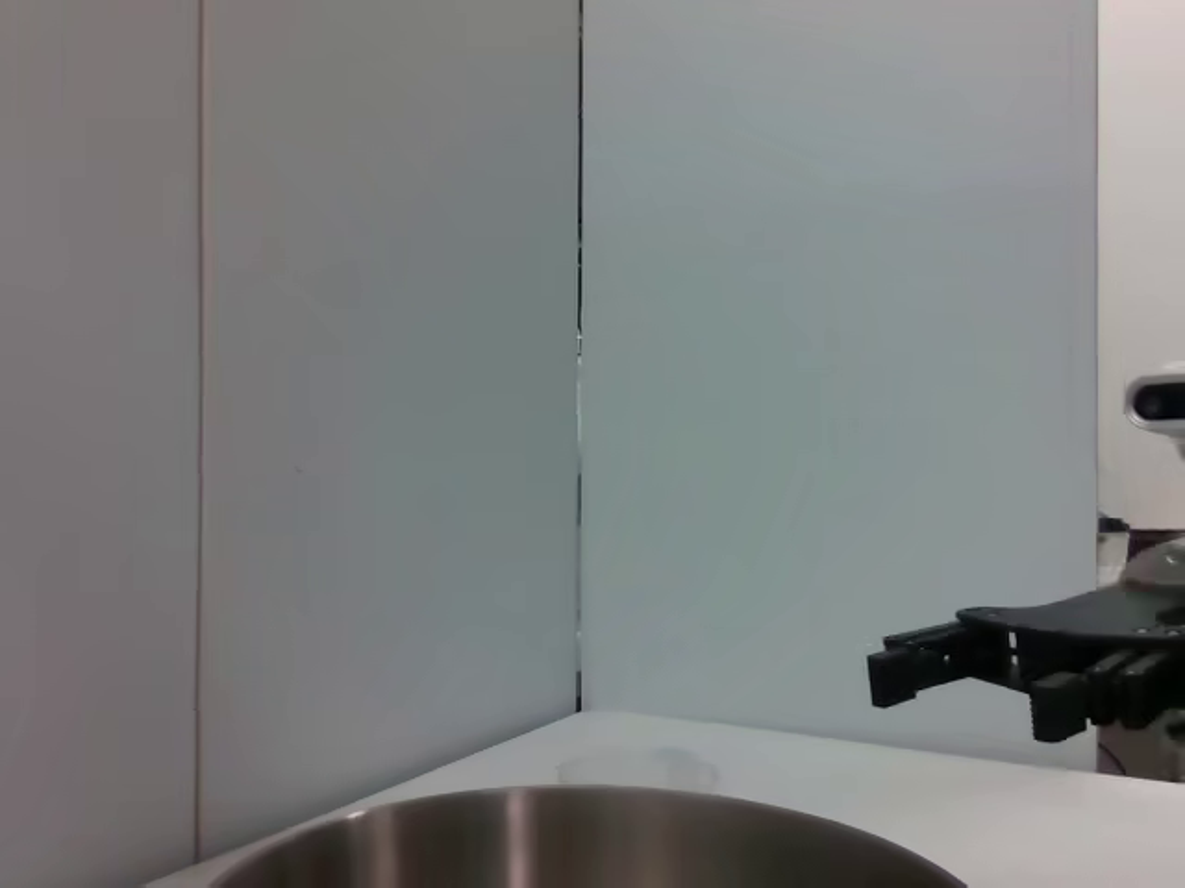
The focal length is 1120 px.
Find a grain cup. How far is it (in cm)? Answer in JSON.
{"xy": [634, 770], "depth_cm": 75.1}
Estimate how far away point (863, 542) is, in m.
0.830
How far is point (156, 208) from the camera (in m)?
0.575
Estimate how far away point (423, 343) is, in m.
0.756
